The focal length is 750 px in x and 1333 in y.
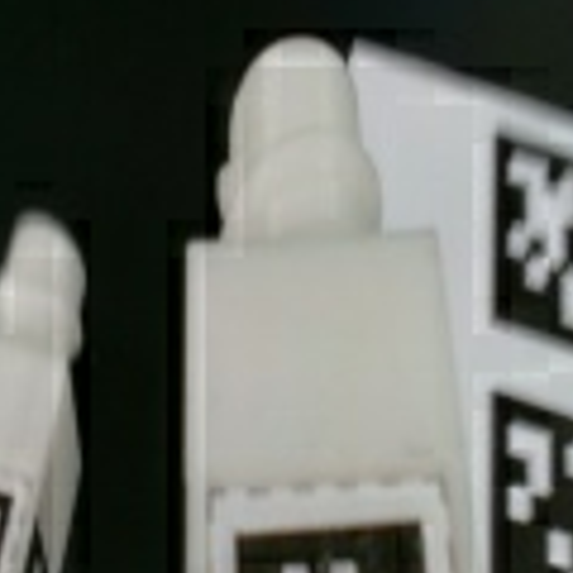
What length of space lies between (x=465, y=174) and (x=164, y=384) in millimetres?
113

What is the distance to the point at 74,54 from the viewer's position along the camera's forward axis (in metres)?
0.264

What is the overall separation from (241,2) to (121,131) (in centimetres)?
5.6

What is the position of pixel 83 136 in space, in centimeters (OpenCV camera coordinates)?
(-6.7, -2.8, 25.1)

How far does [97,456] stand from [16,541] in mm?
43

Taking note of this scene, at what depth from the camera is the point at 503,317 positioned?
24.4 centimetres

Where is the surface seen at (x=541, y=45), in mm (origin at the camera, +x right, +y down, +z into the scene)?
(97, -51, 291)

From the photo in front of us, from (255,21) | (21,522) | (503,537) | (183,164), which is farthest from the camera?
(255,21)

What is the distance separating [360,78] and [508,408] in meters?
0.086

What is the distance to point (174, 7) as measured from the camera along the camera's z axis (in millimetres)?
277

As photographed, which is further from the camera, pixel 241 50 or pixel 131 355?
pixel 241 50

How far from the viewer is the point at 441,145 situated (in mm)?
266

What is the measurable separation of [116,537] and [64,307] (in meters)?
0.038

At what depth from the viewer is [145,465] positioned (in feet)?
0.700

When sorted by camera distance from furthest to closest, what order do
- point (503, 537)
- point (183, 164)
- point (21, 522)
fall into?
1. point (183, 164)
2. point (503, 537)
3. point (21, 522)

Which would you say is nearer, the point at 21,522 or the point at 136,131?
the point at 21,522

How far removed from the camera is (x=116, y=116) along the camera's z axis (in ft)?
0.840

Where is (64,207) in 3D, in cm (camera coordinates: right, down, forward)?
(-7.0, -1.4, 24.1)

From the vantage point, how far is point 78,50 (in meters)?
0.264

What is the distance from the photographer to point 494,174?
0.265m

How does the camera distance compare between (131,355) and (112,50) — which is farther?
(112,50)

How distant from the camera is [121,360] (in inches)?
8.83

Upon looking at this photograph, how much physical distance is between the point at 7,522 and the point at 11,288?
0.040m
